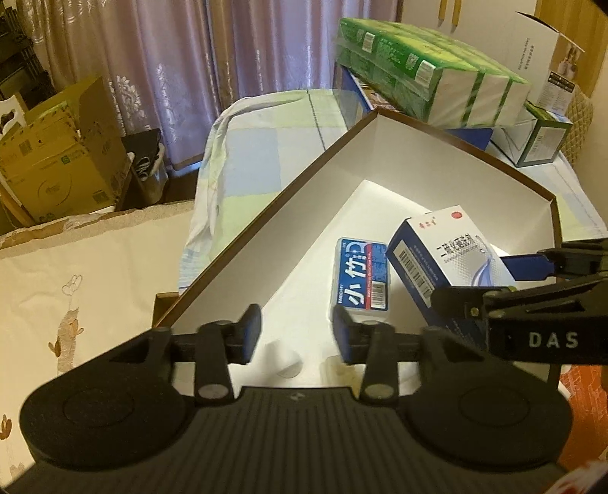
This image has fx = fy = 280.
Input: Which has the larger distance to the camera, pixel (x=287, y=97) or pixel (x=395, y=304)? Format: JSON
Output: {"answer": "pixel (x=287, y=97)"}
Input: Between pixel (x=72, y=336) and pixel (x=395, y=304), what's the distance in inches? Format: JSON
Output: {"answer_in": 27.5}
Input: Need to know how much deeper pixel (x=135, y=128) is than pixel (x=398, y=172). Report lengths in inches. Format: JSON
Output: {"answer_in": 37.4}
Input: Looking at this photo, is pixel (x=72, y=336) or pixel (x=248, y=284) farther from where the picture was taken? Format: JSON
Output: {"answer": "pixel (x=72, y=336)"}
